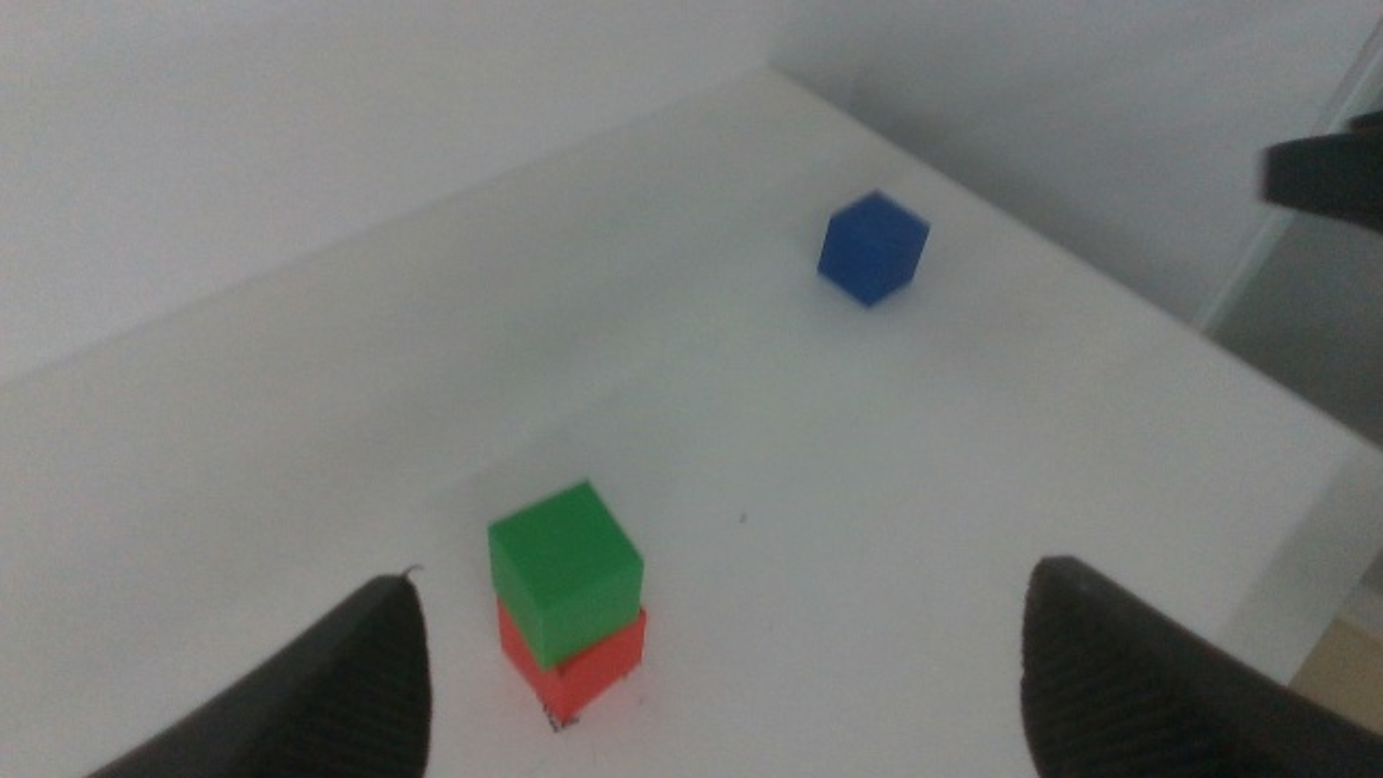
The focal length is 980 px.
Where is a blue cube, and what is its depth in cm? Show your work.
Location: (876, 234)
Opposite edges: (845, 288), (898, 206)
Span in the image = √((898 − 845)² + (288 − 206)²) = 98 px
True span ≈ 6.6 cm
Distance from the camera = focal length × true span ÷ span in the image = 980 × 6.6 ÷ 98 = 66.0 cm
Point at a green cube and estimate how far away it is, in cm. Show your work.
Location: (565, 558)
Opposite edges: (530, 507), (603, 637)
Span in the image = √((603 − 530)² + (637 − 507)²) = 149 px
True span ≈ 7.1 cm
Distance from the camera = focal length × true span ÷ span in the image = 980 × 7.1 ÷ 149 = 46.7 cm
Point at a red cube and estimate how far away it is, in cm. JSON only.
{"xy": [569, 683], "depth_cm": 45.8}
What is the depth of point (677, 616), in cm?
52.4
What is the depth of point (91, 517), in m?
0.538
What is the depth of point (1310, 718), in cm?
8.1
